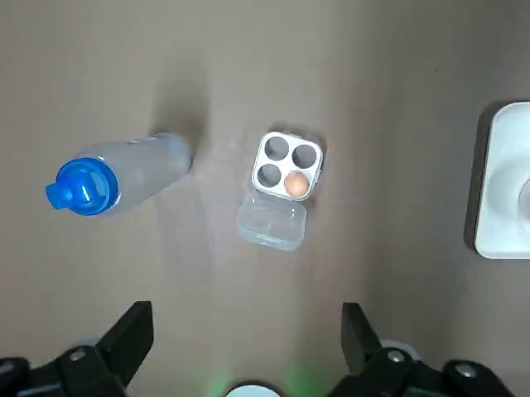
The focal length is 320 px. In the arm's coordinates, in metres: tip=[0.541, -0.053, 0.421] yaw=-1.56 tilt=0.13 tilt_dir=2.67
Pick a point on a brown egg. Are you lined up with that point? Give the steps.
Brown egg: at (296, 184)
Where the gripper would land: (279, 176)
Error right in the image ~ 0.029 m
Error up in the image ~ -0.008 m
Image right, in the arm's axes = (cos(yaw), sin(yaw)) = (cos(-1.56), sin(-1.56)) = (0.011, -1.000)
Image up, in the arm's axes = (-sin(yaw), cos(yaw)) = (1.000, 0.011)
Move = error right * image right + error up * image up = 0.029 * (0.011, -1.000) + (-0.008) * (1.000, 0.011) = (-0.008, -0.029) m
Target = tip + move = (0.541, -0.053) + (-0.008, -0.029) = (0.533, -0.082) m
Length of the move = sqrt((-0.008)**2 + (-0.029)**2) = 0.030 m
Lined up (within 0.02 m)? 0.030 >= 0.02, so no
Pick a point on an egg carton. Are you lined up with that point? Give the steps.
Egg carton: at (284, 153)
Where the gripper would land: (279, 176)
Error right in the image ~ 0.007 m
Error up in the image ~ 0.038 m
Image right, in the arm's axes = (cos(yaw), sin(yaw)) = (cos(-1.56), sin(-1.56)) = (0.011, -1.000)
Image up, in the arm's axes = (-sin(yaw), cos(yaw)) = (1.000, 0.011)
Move = error right * image right + error up * image up = 0.007 * (0.011, -1.000) + 0.038 * (1.000, 0.011) = (0.038, -0.007) m
Target = tip + move = (0.541, -0.053) + (0.038, -0.007) = (0.579, -0.060) m
Length of the move = sqrt(0.038**2 + (-0.007)**2) = 0.039 m
Lined up (within 0.02 m)? 0.039 >= 0.02, so no
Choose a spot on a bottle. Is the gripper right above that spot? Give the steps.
Bottle: at (109, 177)
Where the gripper would land: (279, 176)
Error right in the image ~ -0.175 m
Error up in the image ~ 0.033 m
Image right, in the arm's axes = (cos(yaw), sin(yaw)) = (cos(-1.56), sin(-1.56)) = (0.011, -1.000)
Image up, in the arm's axes = (-sin(yaw), cos(yaw)) = (1.000, 0.011)
Move = error right * image right + error up * image up = -0.175 * (0.011, -1.000) + 0.033 * (1.000, 0.011) = (0.031, 0.175) m
Target = tip + move = (0.541, -0.053) + (0.031, 0.175) = (0.572, 0.122) m
Length of the move = sqrt(0.031**2 + 0.175**2) = 0.178 m
Lined up (within 0.02 m)? 0.178 >= 0.02, so no
